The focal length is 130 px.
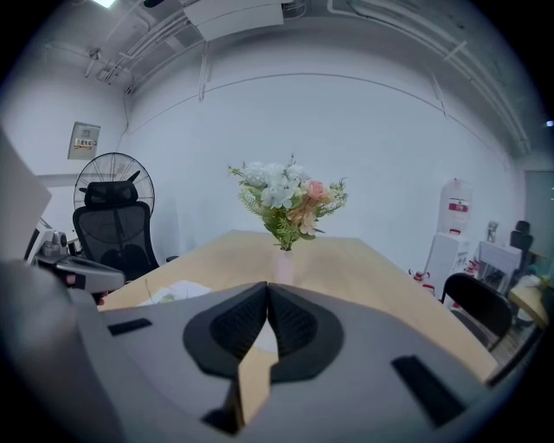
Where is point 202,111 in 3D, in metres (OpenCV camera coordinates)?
(-0.669, -1.075, 0.960)

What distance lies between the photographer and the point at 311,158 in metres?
0.863

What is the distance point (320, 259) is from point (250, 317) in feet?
1.798

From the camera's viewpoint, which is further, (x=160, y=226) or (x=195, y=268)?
(x=160, y=226)

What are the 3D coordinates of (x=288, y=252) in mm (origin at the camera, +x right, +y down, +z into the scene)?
(48, 85, 349)

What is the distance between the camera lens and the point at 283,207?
227 millimetres

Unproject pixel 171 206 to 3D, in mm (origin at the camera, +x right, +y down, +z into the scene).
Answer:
(-1040, -157, 1178)

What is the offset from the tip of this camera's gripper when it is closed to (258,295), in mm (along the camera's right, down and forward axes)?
(-3, 5, -12)

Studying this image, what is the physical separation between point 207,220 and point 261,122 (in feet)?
3.103

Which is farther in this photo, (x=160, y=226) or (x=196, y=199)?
(x=160, y=226)

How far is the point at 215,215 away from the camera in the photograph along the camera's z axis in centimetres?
108.4

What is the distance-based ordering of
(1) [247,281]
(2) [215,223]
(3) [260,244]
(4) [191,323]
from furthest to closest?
1. (2) [215,223]
2. (3) [260,244]
3. (1) [247,281]
4. (4) [191,323]

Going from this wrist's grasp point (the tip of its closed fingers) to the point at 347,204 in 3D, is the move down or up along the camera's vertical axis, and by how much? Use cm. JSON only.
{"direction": "up", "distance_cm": 17.4}

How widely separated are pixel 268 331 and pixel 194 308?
0.248 meters

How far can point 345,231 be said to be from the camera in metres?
0.890

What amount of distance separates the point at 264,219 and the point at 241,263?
306 mm

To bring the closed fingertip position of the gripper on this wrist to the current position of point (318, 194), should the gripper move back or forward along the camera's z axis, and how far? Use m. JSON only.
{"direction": "forward", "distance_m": 0.123}

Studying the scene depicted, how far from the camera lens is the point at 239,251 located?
0.638 meters

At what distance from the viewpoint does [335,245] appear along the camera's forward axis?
73.0cm

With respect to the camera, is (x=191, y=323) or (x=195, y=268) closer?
(x=191, y=323)

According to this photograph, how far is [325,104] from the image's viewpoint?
769mm

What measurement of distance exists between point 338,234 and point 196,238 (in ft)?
4.089

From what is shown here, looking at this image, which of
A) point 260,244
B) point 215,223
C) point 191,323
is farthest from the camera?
point 215,223

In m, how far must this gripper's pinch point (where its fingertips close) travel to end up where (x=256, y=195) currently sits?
0.172

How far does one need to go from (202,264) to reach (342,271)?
55.5cm

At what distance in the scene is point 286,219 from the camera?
25.7cm

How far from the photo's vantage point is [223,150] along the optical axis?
979 millimetres
